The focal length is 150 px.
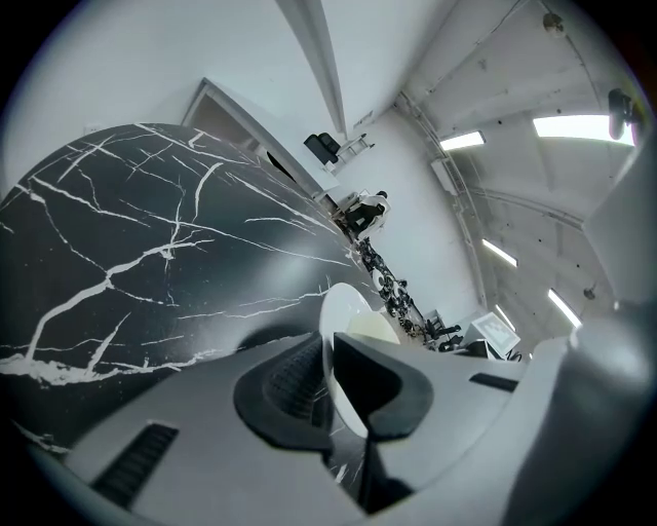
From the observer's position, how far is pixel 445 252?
161.51 inches

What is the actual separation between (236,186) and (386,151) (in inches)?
170.54

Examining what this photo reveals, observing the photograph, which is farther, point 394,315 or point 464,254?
point 464,254

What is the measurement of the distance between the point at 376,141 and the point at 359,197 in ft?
6.07

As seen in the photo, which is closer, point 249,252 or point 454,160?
point 249,252

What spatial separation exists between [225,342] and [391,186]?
14.556 ft

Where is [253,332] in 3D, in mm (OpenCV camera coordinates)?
(-76, 75, 142)

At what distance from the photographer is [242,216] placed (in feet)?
0.74

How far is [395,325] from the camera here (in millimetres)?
2709

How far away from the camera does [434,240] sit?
4.04 meters

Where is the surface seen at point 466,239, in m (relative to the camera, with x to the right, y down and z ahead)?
(4.198, -0.582, 3.709)

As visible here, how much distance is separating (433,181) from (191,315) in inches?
193.87

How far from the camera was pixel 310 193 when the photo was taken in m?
0.67

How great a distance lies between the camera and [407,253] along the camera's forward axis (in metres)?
4.33

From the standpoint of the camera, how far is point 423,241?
4.11 meters

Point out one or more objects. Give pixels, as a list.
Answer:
- plate (339, 309)
- food (375, 328)

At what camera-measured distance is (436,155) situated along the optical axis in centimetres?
303.9
